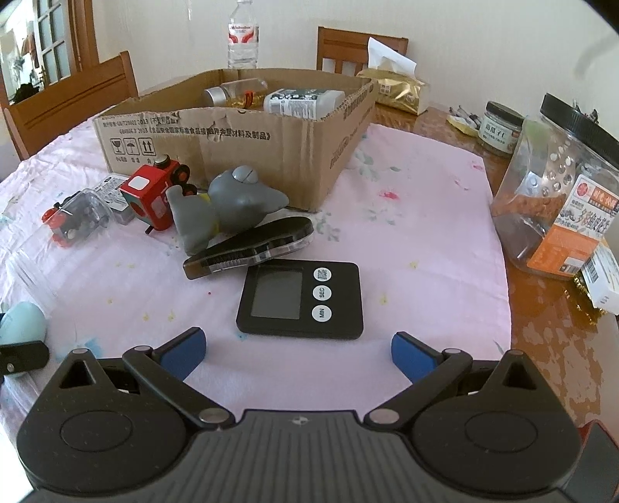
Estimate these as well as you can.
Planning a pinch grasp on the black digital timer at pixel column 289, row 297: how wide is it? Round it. 7 centimetres
